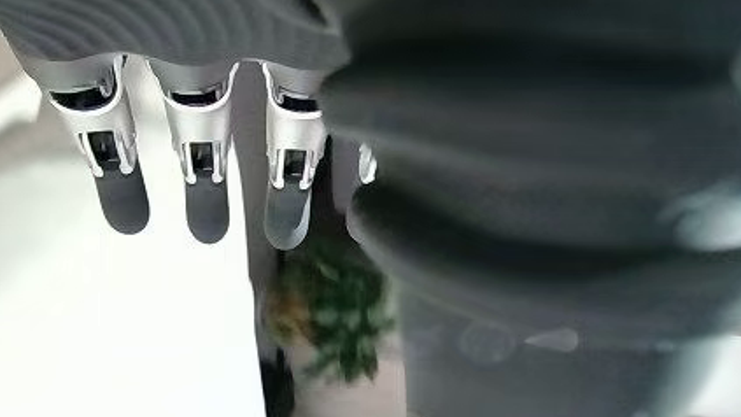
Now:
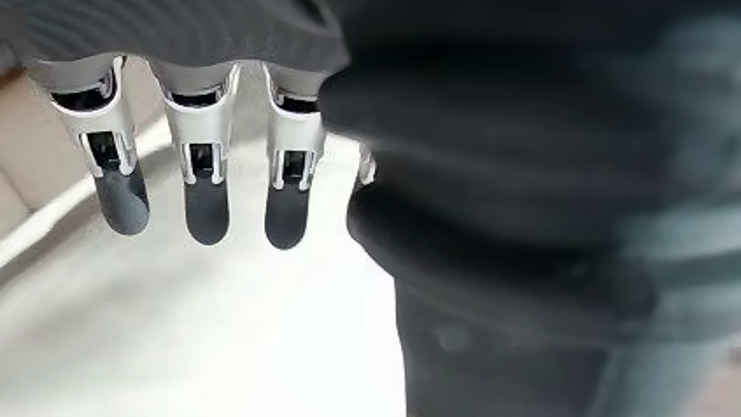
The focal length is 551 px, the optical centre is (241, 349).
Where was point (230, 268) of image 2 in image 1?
[24, 286]
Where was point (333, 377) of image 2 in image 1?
[129, 395]
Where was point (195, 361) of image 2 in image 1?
out of view
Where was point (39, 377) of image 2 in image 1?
out of view
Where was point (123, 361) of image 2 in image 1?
out of view
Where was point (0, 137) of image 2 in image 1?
out of view
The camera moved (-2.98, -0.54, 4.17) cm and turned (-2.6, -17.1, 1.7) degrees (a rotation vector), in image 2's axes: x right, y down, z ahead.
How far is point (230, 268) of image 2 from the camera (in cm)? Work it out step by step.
Same point in image 1: (24, 286)
Lens distortion: small
With the camera's turn undone = (24, 286) rotated by (2.6, 17.1, -1.7) degrees = (196, 269)
Parallax in x = 196 - 230 = -34 px
Pixels from centre = 196 - 241 = -45 px
Depth = (focal length · move right - pixels from centre · move ahead) / parallax = (551 · (-2.98) - (-45) · 4.17) / (-34) = (-1641.98 - (-187.65)) / (-34) = -1454.33 / (-34) = 42.8 cm
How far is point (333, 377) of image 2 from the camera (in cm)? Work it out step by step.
Same point in image 1: (129, 395)
Lens distortion: small
With the camera's turn undone = (129, 395) rotated by (2.6, 17.1, -1.7) degrees = (296, 370)
Parallax in x = 296 - 333 = -37 px
Pixels from centre = 296 - 241 = 55 px
Depth = (focal length · move right - pixels from centre · move ahead) / parallax = (551 · (-2.98) - 55 · 4.17) / (-37) = (-1641.98 - 229.35) / (-37) = -1871.33 / (-37) = 50.6 cm
